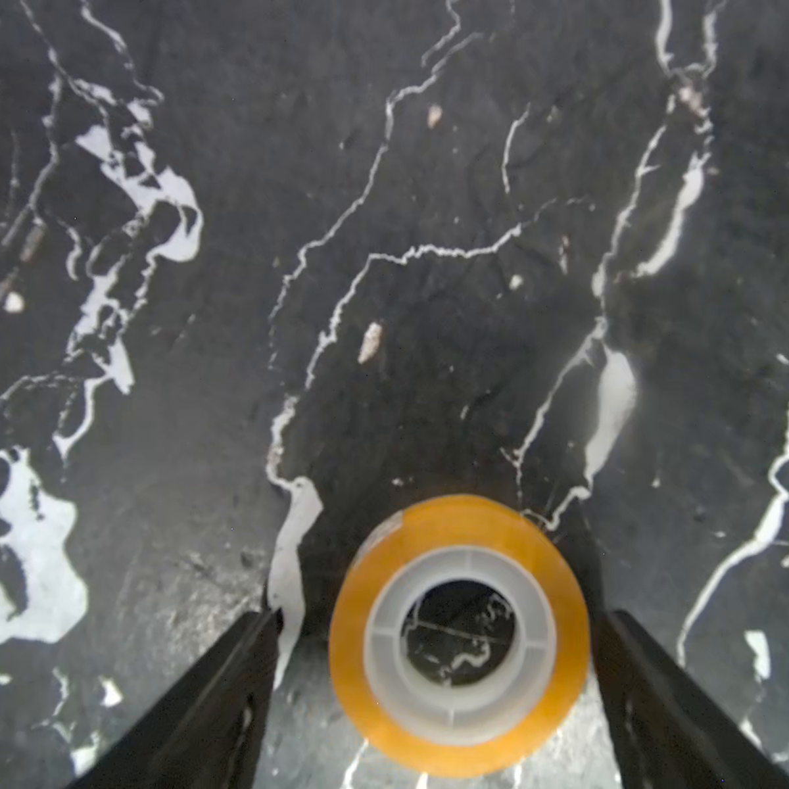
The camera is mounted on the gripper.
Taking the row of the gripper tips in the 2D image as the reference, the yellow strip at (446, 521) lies above it.
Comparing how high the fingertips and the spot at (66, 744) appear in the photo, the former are higher.
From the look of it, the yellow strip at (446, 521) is 89 mm from the camera.
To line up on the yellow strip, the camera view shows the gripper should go up.
